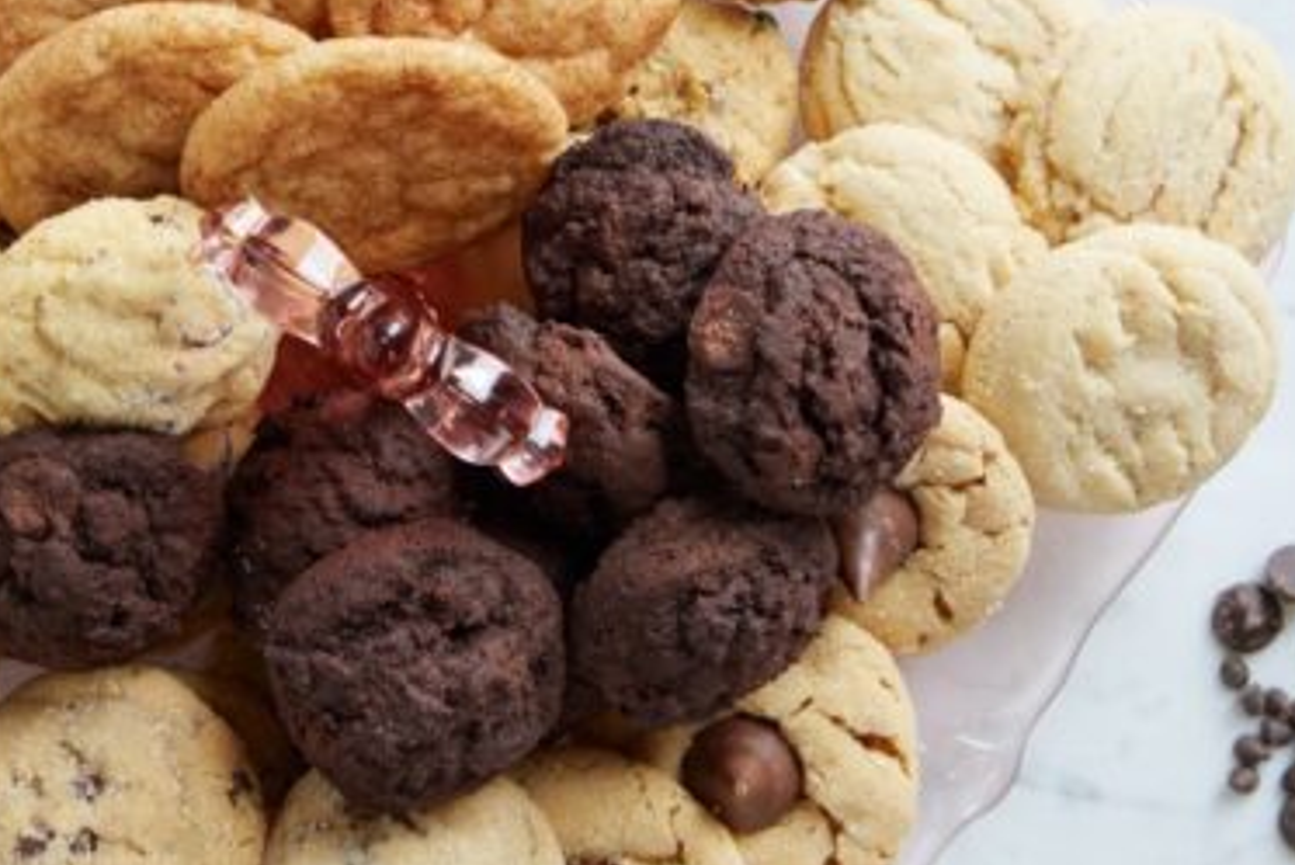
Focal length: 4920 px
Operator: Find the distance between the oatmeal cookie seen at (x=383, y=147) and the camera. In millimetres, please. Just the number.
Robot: 848
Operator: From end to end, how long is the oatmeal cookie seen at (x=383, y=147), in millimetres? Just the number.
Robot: 65
